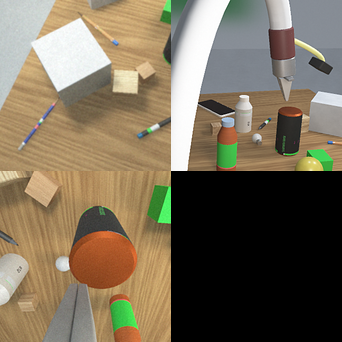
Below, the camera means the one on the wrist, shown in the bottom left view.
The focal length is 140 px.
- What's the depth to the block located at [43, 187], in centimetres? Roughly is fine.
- ~18 cm.
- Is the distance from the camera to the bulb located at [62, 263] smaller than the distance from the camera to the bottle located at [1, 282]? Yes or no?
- No.
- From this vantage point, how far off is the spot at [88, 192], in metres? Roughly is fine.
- ~0.21 m.
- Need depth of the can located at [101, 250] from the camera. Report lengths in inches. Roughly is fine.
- ~5 in.
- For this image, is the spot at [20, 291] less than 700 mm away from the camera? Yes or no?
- Yes.
